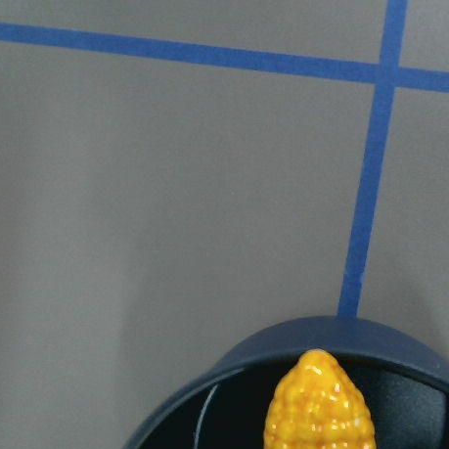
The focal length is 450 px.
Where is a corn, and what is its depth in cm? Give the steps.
Pixel: (319, 427)
Edge pixels: (268, 409), (368, 409)
Apparent size = 368 - 268 = 100 px
Real size ≈ 3.3 cm
Distance = focal length × real size / apparent size = 450 × 3.3 / 100 = 14.8 cm
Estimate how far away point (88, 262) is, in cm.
24.8
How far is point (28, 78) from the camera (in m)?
0.25
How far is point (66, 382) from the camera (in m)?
0.25
